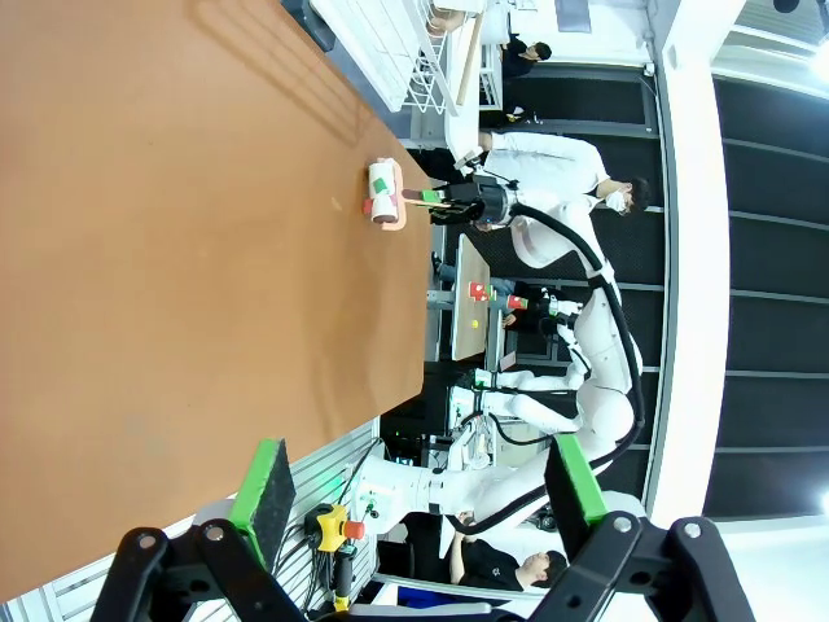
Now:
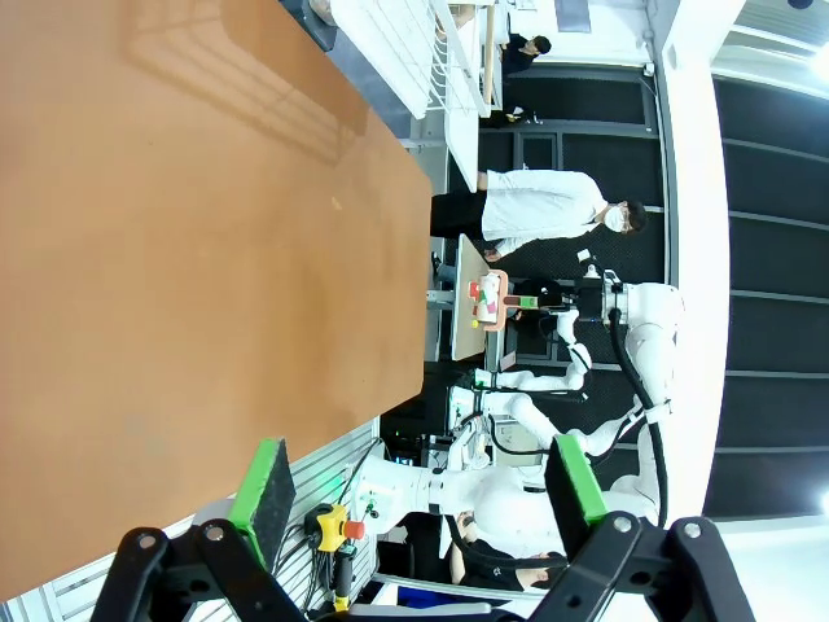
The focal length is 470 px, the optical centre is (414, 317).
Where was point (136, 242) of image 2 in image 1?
[136, 244]
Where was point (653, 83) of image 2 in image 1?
[653, 83]
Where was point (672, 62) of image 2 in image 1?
[673, 62]
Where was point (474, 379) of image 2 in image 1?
[474, 379]
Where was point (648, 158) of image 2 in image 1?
[648, 158]
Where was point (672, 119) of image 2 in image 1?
[672, 117]
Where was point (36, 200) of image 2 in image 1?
[36, 202]
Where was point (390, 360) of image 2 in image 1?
[390, 361]
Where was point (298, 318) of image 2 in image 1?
[298, 318]
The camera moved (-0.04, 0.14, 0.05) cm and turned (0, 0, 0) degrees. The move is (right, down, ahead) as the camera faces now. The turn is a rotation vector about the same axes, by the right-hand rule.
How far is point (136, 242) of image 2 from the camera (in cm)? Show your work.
Same point in image 1: (136, 244)
Lens distortion: too large to triangulate
Depth ~ 33.5 cm
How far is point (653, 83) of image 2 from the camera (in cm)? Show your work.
Same point in image 1: (653, 83)
Lens distortion: too large to triangulate
Depth ~ 300.7 cm
